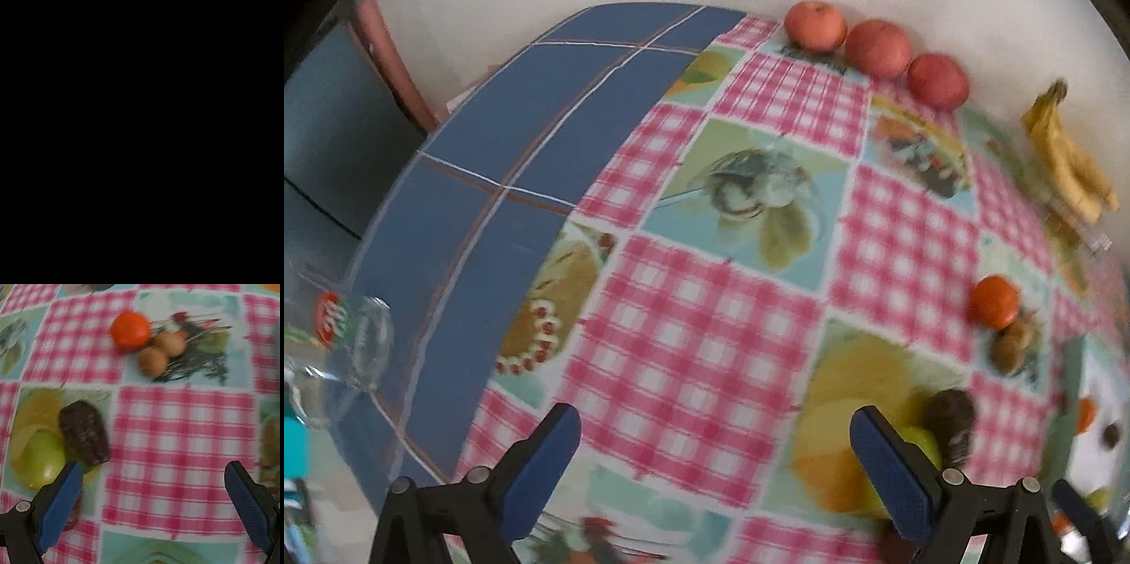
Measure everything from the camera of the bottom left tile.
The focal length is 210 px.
the dark brown ridged fruit located at <84, 432> end-to-end length - 2.1 in
the dark brown ridged fruit located at <84, 432> camera depth - 6.1 in
the checked tablecloth located at <181, 432> range from camera - 6.7 in
